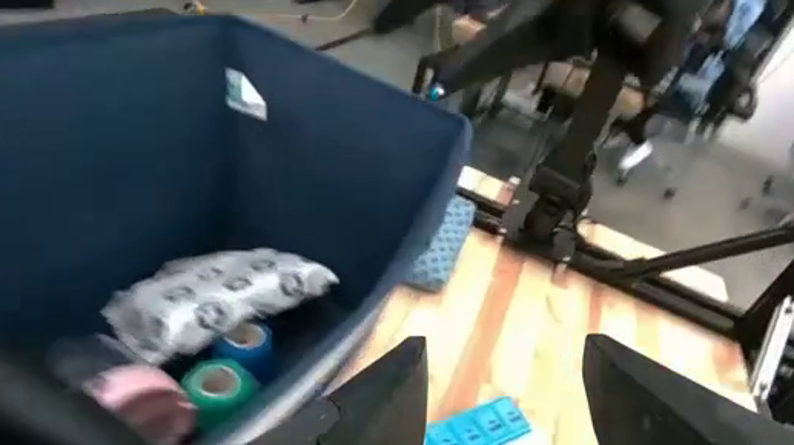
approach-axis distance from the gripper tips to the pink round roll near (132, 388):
19.5 centimetres
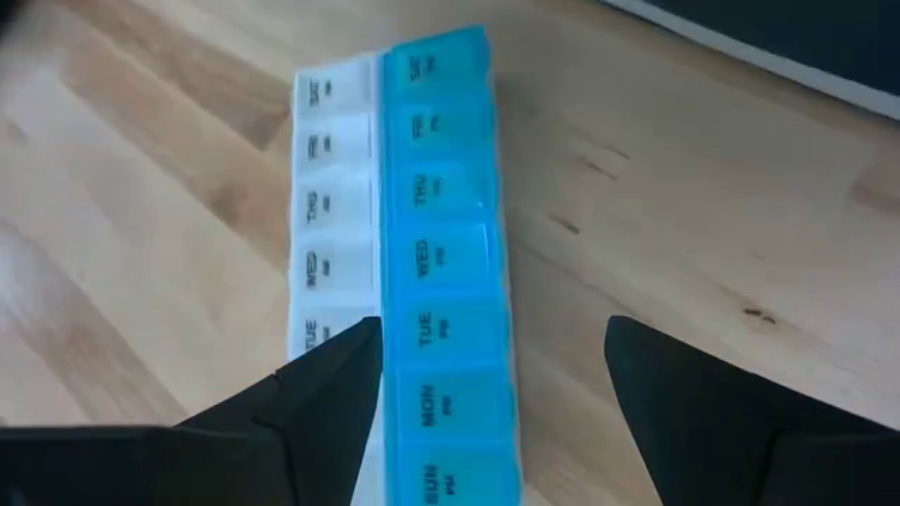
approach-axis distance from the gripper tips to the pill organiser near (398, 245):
7.2 centimetres
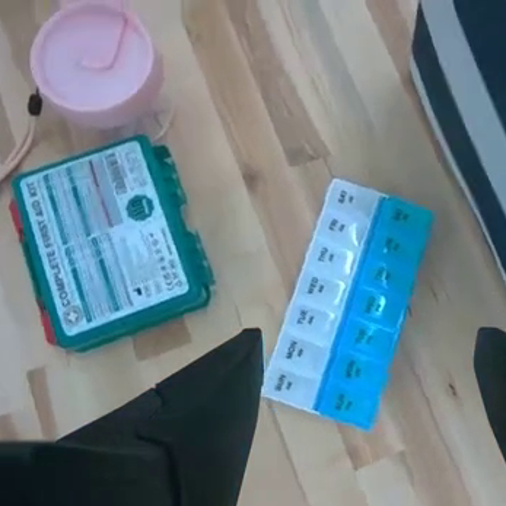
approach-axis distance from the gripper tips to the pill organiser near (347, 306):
24.9 centimetres
